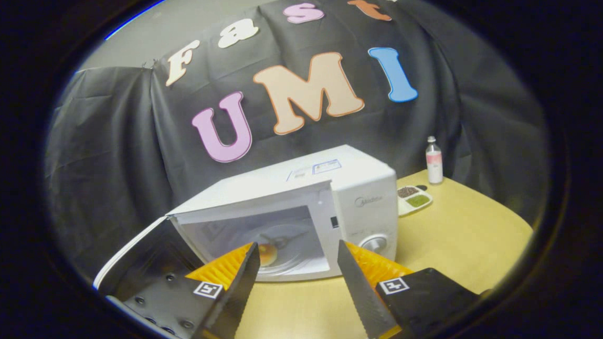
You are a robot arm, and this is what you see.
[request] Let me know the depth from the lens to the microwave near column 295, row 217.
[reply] Approximately 0.486 m
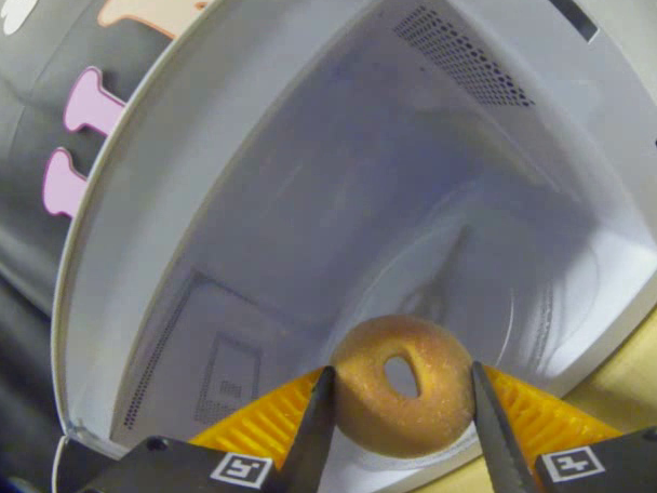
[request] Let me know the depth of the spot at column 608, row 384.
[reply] Approximately 0.136 m
